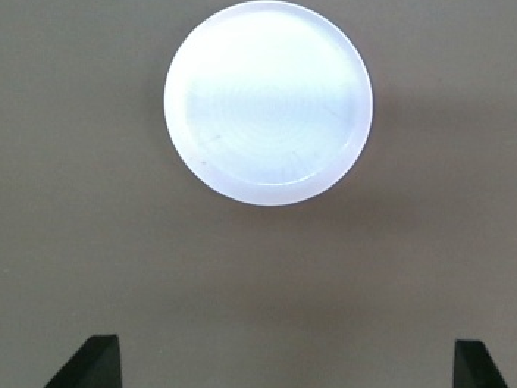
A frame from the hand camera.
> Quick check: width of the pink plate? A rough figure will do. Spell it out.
nineteen centimetres
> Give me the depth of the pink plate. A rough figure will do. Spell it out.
fifty-two centimetres
